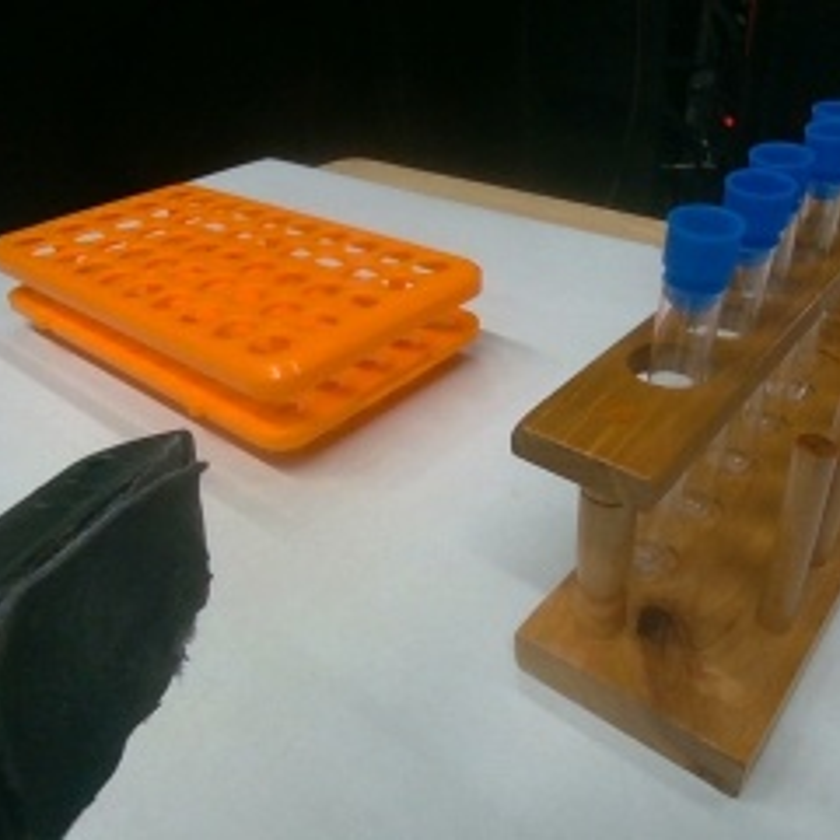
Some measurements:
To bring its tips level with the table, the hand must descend 11.2 centimetres.
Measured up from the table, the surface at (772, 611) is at 2.2 centimetres.
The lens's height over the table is 17.9 centimetres.
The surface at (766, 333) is 8.5 centimetres above the table.
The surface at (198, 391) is 2.3 centimetres above the table.
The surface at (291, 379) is 4.3 centimetres above the table.
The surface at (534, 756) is 0.0 centimetres above the table.
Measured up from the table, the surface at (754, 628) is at 1.5 centimetres.
